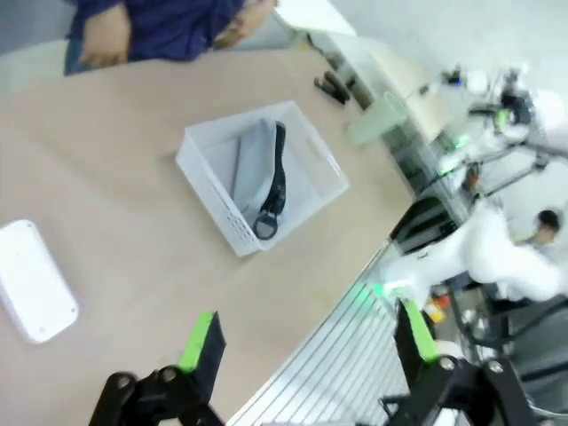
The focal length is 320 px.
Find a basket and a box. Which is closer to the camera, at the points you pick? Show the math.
Basket: pixel (209, 190), depth ~ 48.7 cm
Box: pixel (31, 282), depth ~ 26.7 cm
Depths: 26.7 < 48.7
Answer: box
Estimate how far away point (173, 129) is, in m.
0.525
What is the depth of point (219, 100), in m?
0.624
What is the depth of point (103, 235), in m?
0.388
